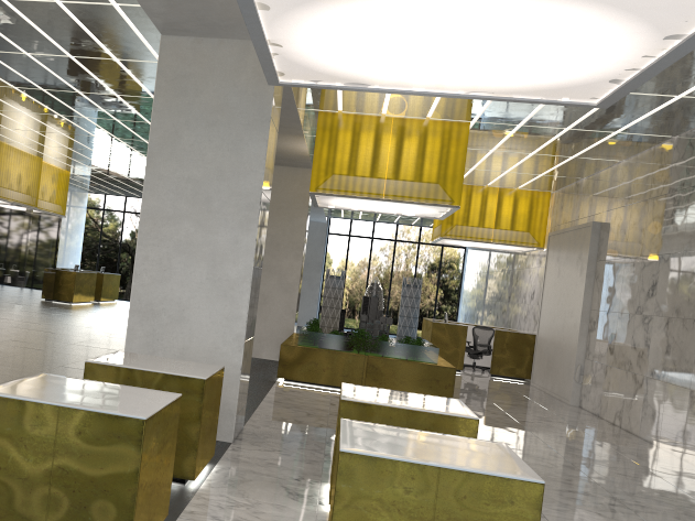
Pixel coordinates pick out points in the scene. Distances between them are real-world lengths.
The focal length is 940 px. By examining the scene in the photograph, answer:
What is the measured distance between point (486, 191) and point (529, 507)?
2539 cm

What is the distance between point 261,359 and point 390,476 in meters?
19.7

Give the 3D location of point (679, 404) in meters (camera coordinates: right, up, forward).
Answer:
(5.59, -2.54, 18.38)

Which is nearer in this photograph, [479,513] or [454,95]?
[479,513]

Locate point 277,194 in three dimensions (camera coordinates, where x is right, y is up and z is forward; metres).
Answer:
(-1.94, 1.83, 26.40)

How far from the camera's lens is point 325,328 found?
75.1 feet

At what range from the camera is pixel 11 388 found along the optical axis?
22.4 feet

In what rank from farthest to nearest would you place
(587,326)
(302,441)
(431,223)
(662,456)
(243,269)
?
(431,223)
(587,326)
(662,456)
(302,441)
(243,269)

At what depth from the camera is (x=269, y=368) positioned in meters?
23.7

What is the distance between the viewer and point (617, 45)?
730 centimetres

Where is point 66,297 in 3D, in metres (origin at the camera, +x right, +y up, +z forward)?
(-12.45, -1.68, 40.83)

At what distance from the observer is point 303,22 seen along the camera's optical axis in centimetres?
713

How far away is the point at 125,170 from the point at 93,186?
1106cm

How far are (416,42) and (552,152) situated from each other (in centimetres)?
1661

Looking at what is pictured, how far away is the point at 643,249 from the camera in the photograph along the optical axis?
21581mm

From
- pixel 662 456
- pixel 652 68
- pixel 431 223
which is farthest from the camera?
pixel 431 223

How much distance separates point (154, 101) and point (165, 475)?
6475 mm

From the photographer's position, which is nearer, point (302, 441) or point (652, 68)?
point (652, 68)

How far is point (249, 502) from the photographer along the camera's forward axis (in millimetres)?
9343

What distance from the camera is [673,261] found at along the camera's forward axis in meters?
19.7

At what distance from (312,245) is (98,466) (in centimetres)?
4240

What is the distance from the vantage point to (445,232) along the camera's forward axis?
31367 mm

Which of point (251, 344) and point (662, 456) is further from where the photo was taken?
point (662, 456)
